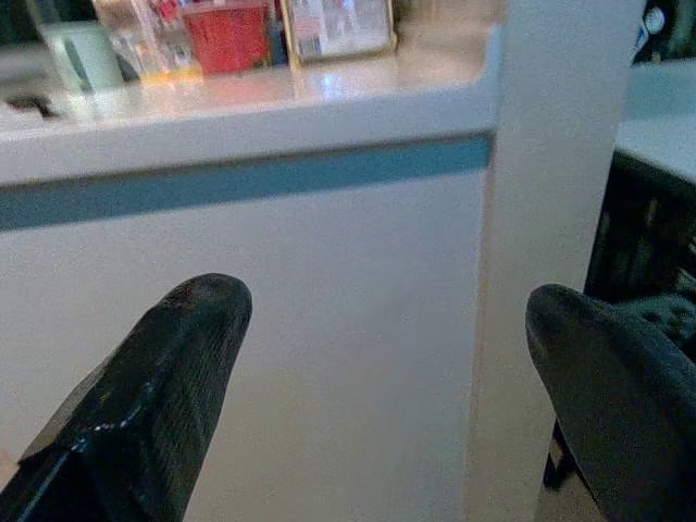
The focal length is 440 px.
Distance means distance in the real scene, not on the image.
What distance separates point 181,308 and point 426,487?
1.952 ft

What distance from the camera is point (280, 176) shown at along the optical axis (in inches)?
13.59

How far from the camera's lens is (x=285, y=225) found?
0.368 meters

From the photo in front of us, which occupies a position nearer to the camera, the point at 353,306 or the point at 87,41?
the point at 353,306

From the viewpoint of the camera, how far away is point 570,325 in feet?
0.282

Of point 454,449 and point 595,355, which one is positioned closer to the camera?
point 595,355

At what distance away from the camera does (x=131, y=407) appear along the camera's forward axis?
0.191 feet

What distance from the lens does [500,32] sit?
0.297m

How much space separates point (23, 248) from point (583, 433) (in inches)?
16.41

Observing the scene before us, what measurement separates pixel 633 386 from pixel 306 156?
11.79 inches

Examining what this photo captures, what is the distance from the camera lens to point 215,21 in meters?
0.548

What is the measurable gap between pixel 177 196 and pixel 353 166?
14.0 centimetres

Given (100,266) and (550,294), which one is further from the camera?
(100,266)

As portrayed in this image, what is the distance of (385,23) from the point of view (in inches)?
23.35

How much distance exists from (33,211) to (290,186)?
201mm

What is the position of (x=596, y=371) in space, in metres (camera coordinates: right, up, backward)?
(0.043, -0.020, -0.078)

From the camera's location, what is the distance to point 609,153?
0.350 meters

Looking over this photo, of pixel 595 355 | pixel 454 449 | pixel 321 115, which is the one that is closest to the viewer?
pixel 595 355

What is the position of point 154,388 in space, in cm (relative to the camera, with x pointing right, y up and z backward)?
(-2.8, -1.8, -6.1)

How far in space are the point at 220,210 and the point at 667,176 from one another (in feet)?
1.187

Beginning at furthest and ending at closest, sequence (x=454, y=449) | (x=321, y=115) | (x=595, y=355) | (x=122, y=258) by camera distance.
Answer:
(x=454, y=449) → (x=122, y=258) → (x=321, y=115) → (x=595, y=355)

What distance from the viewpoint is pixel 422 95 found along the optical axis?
12.36 inches

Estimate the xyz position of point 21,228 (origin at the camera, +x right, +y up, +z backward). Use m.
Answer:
(-0.264, 0.026, -0.347)
